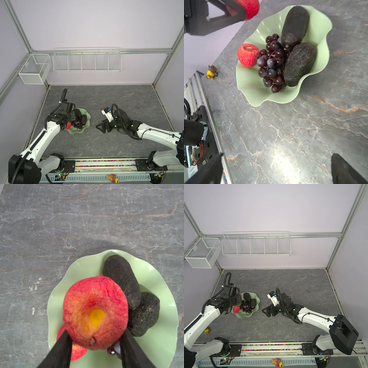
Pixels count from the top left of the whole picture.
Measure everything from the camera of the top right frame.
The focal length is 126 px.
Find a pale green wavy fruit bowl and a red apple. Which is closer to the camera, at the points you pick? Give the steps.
Pale green wavy fruit bowl: at (320, 22), depth ≈ 24.0 cm
Red apple: at (247, 55), depth ≈ 28.7 cm
Comparison: 24.0 < 28.7
Answer: pale green wavy fruit bowl
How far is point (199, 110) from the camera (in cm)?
43.6
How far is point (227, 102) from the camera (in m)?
0.391
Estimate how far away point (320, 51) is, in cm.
21.7
